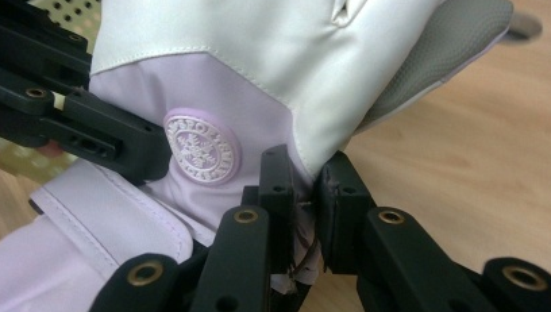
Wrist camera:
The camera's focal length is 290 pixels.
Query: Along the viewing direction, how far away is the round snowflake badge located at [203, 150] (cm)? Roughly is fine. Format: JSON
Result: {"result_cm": 10}
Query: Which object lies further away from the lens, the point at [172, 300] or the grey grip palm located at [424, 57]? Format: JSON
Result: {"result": "grey grip palm located at [424, 57]"}
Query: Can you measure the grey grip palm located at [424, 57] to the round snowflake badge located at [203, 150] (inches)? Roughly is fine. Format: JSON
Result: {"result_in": 3}
